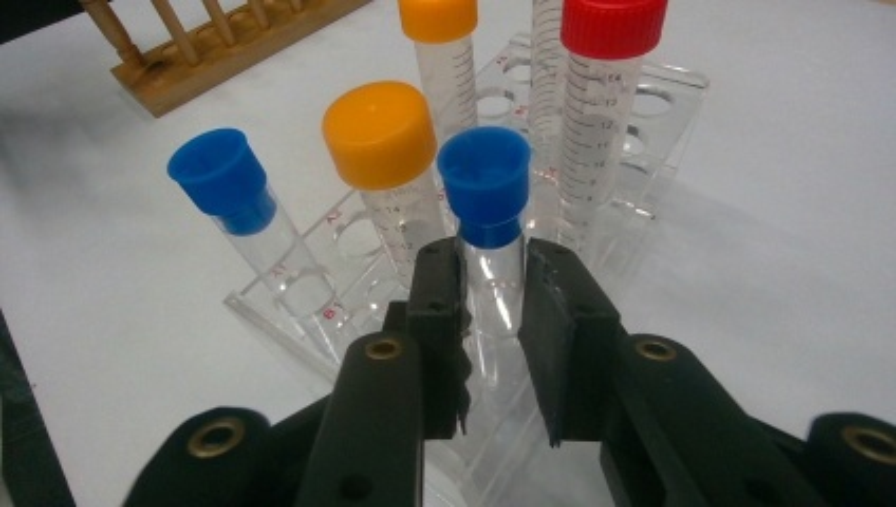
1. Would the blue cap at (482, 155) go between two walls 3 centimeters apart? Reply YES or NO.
YES
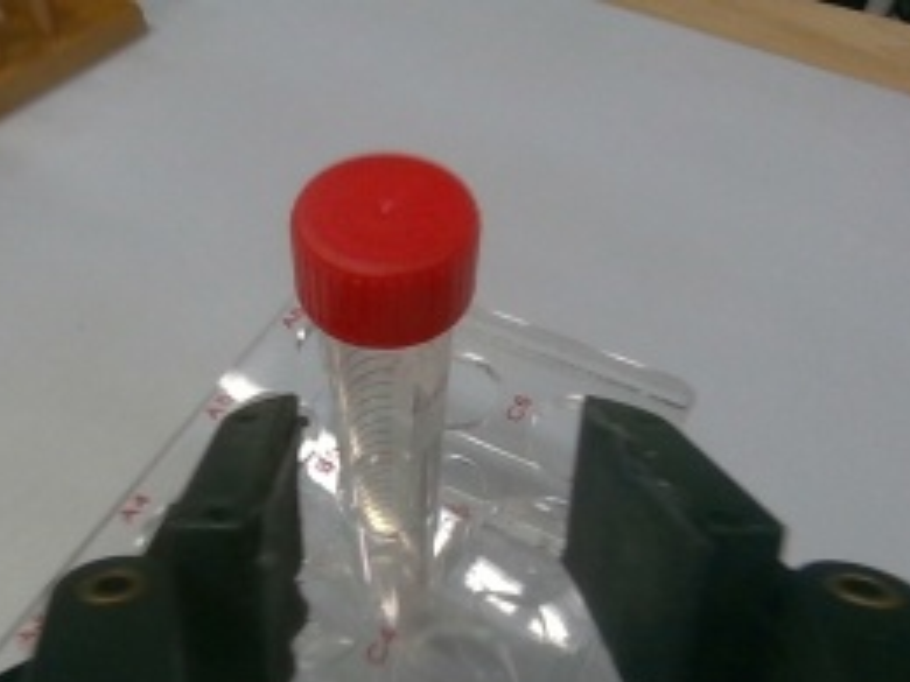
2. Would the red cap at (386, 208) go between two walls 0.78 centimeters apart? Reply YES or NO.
NO
